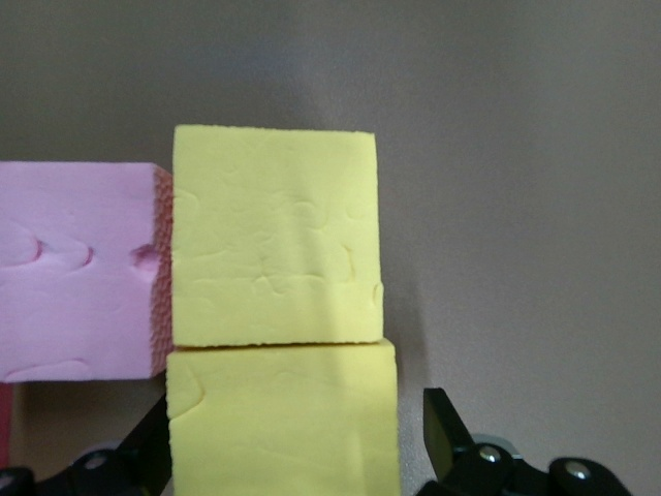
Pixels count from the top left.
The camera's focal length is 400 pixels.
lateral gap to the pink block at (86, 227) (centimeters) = left by 5.7
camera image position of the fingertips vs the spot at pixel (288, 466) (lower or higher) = higher
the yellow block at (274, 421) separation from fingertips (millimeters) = 56
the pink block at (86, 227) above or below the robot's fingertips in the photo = above
